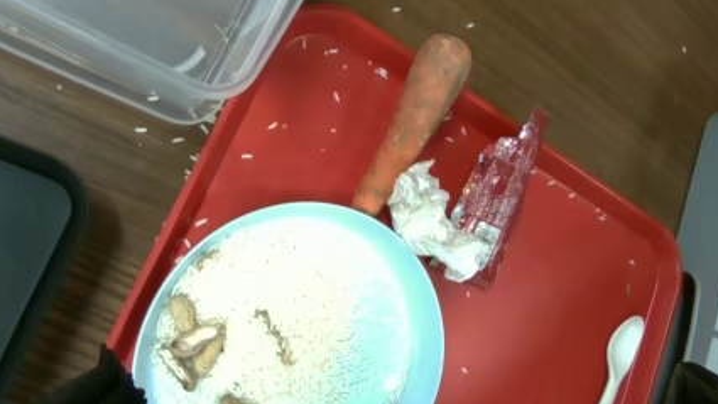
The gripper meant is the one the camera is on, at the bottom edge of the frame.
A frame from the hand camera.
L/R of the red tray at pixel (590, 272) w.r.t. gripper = Right
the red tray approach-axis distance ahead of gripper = 30.6 cm
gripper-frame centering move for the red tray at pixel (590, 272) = Right by 15.2 cm and down by 18.1 cm
